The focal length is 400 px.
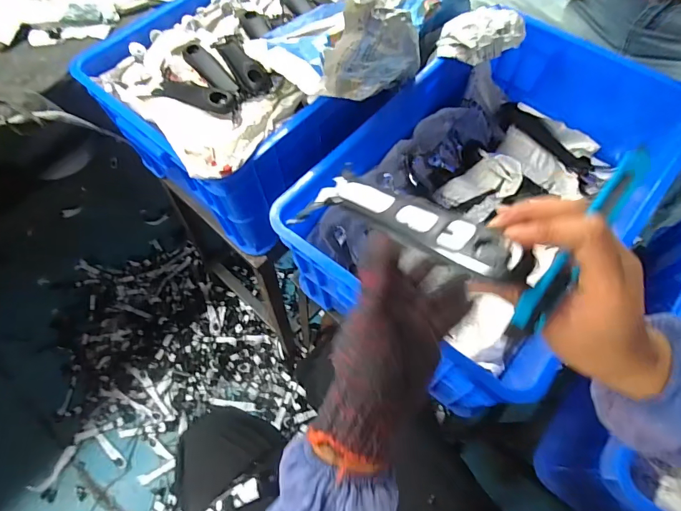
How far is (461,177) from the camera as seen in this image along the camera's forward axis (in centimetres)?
65.3

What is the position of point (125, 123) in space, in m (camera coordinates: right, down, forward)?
(-0.297, -0.183, 0.547)

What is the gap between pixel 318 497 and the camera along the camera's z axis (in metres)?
0.256

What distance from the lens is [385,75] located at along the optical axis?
19.94 inches

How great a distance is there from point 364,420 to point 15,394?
1166 mm

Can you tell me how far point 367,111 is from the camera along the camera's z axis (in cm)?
57.1

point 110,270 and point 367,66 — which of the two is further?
point 110,270

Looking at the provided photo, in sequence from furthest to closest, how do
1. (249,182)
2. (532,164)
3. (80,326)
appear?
(80,326), (532,164), (249,182)

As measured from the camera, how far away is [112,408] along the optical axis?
1.057 meters

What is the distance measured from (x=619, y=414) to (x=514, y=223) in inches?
6.44

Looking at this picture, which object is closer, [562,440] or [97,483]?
[562,440]

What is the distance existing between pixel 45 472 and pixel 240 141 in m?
1.058

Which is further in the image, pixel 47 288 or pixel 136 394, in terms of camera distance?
pixel 47 288

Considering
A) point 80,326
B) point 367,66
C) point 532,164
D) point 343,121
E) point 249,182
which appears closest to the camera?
point 367,66

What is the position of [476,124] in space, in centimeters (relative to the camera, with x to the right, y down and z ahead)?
(24.6, -23.6, 71.4)

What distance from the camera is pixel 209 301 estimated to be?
3.741 feet

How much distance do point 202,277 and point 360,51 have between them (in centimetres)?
95.2

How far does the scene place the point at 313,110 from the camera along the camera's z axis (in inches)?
20.55

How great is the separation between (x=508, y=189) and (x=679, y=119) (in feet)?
0.788

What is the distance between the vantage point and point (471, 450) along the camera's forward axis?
98.9cm

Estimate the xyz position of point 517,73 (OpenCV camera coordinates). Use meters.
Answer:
(0.301, -0.310, 0.674)

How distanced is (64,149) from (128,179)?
22.4 centimetres

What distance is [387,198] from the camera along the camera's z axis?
307mm
